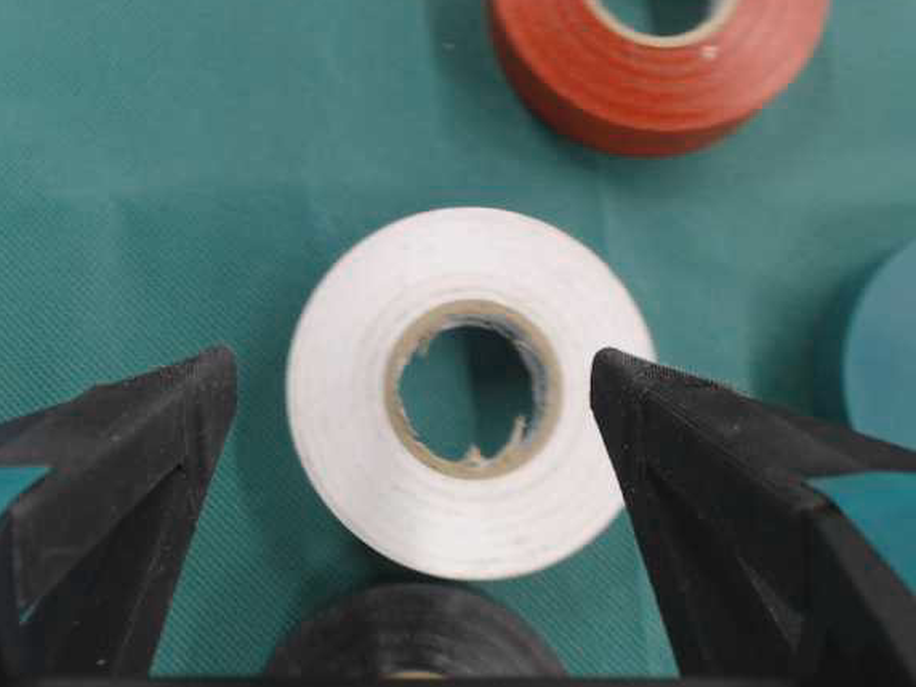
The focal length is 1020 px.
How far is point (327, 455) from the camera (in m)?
0.206
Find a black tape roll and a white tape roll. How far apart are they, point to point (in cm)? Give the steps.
Black tape roll: pixel (413, 636), depth ~ 20.2 cm
White tape roll: pixel (373, 434), depth ~ 20.6 cm
Difference across the image ~ 4.0 cm
Depth difference = 20.6 - 20.2 = 0.4 cm
Total distance = sqrt(difference across the image**2 + depth difference**2) = sqrt(4.0**2 + 0.4**2) = 4.0 cm
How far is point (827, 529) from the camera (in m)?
0.090
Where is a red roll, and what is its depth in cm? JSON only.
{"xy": [660, 36], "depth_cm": 23.9}
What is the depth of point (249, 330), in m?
0.228
